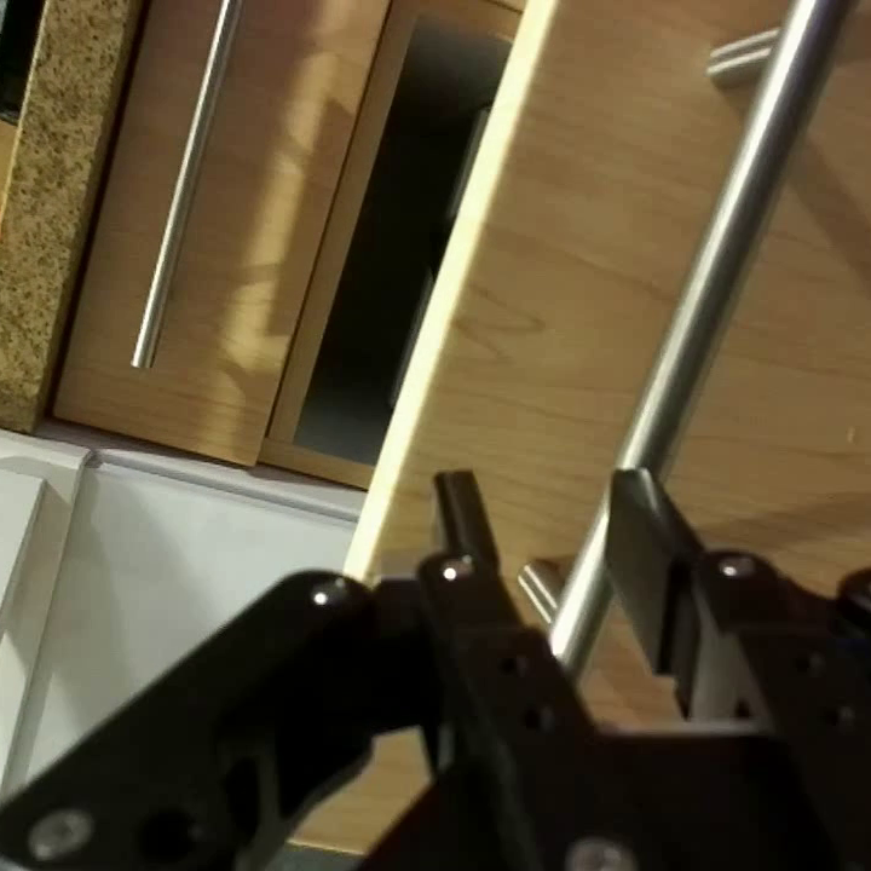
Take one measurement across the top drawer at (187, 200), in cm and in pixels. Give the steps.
Physical size ≈ 12.2 cm
Endpoints: (106, 180), (320, 235)
Size in pixels = √((320 − 106)² + (235 − 180)²) = 221 px
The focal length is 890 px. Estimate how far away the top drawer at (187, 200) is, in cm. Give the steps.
Distance = focal length × physical size / size in pixels = 890 × 12.2 / 221 = 49.1 cm
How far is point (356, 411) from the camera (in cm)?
58.5
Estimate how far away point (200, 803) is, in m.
0.085
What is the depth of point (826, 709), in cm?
9.0
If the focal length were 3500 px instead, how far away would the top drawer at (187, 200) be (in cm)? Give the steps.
Distance = focal length × physical size / size in pixels = 3500 × 12.2 / 221 = 193.2 cm
